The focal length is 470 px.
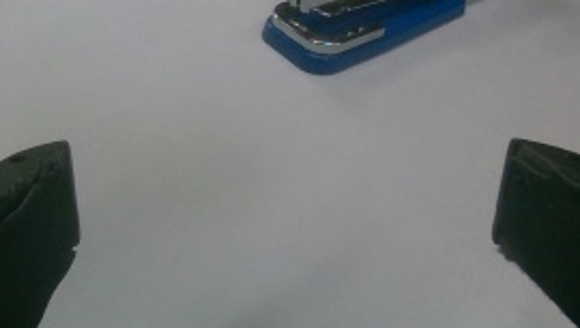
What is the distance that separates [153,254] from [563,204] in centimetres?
12.9

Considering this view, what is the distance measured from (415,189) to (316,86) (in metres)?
0.076

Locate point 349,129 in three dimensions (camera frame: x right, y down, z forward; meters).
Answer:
(0.027, -0.017, 0.223)

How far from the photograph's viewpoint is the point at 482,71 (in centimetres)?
26.8

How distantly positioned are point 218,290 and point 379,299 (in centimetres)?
5.5

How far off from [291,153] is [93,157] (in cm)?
8.7

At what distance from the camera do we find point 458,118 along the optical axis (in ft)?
0.777

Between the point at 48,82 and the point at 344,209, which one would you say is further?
the point at 48,82

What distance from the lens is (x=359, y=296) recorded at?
0.166 meters

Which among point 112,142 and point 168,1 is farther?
point 168,1

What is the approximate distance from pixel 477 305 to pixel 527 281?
0.022 meters

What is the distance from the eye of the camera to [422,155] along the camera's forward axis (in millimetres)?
217

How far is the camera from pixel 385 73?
10.16 inches

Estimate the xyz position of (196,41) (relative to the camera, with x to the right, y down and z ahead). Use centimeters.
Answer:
(-5.5, -7.1, 26.3)

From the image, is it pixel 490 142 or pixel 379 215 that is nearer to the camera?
pixel 379 215

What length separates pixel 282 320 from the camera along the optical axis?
0.156 m

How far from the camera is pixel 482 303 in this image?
0.169m

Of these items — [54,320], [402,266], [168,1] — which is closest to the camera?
[54,320]

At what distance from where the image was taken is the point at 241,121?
0.724ft

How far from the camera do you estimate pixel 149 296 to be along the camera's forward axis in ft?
0.512

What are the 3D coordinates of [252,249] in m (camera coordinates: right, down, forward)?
(-0.014, 0.031, 0.173)

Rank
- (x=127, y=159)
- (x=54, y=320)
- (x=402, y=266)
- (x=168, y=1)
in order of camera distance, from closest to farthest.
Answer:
1. (x=54, y=320)
2. (x=402, y=266)
3. (x=127, y=159)
4. (x=168, y=1)

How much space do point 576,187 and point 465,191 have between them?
0.417 feet
